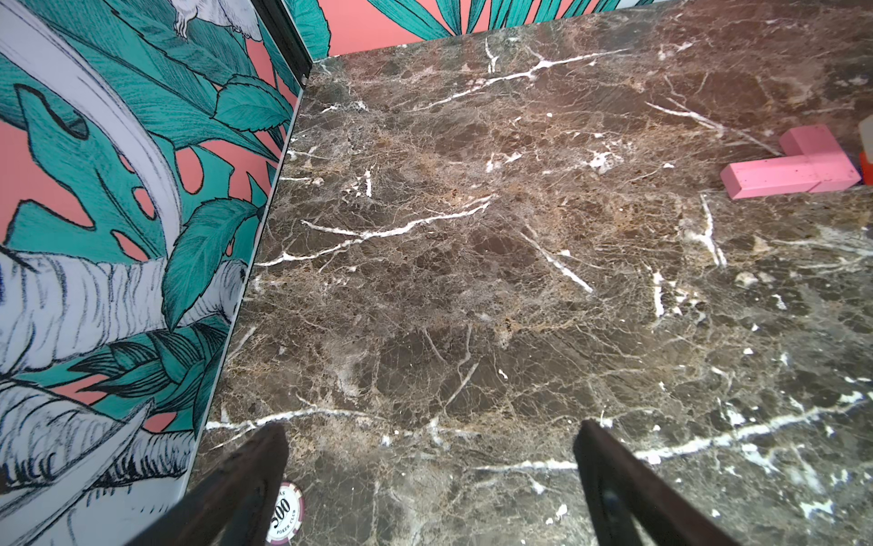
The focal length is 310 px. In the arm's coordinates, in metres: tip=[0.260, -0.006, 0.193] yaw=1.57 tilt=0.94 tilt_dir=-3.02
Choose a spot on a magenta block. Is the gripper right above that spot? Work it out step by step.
Magenta block: at (783, 179)
Spot straight below the gripper: (466, 432)
Error right in the picture ~ 0.297 m
Error up in the picture ~ 0.188 m
Picture right, in the arm's axes = (cos(yaw), sin(yaw)) = (cos(1.57), sin(1.57)) = (0.001, 1.000)
Picture up, in the arm's axes = (-sin(yaw), cos(yaw)) = (-1.000, 0.001)
Move = error right * picture right + error up * picture up = 0.297 * (0.001, 1.000) + 0.188 * (-1.000, 0.001) = (-0.188, 0.297) m
New position = tip + move = (0.260, -0.006) + (-0.188, 0.297) = (0.072, 0.291) m
Distance to move = sqrt((-0.188)**2 + 0.297**2) = 0.352 m
Lined up (within 0.02 m)? 0.352 >= 0.02, so no
